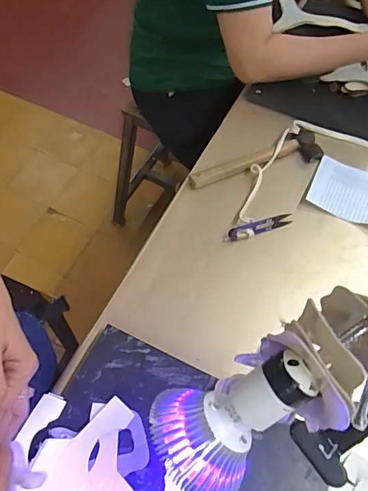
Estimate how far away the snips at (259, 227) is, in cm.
65.4
